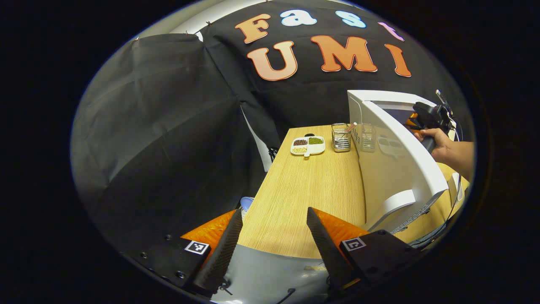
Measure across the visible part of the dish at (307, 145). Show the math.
Physical span: about 18.0 cm
Edge pixels: (289, 150), (325, 143)
Apparent span = sqrt((325 - 289)^2 + (150 - 143)^2) = 37 px
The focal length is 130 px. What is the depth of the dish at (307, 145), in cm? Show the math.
Distance = focal length * physical span / apparent span = 130 * 18.0 / 37 = 63.2 cm
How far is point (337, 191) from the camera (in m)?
0.371
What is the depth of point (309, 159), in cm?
56.3
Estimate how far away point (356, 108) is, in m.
0.401
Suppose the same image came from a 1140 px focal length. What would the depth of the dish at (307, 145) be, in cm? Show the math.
Distance = focal length * physical span / apparent span = 1140 * 18.0 / 37 = 554.6 cm
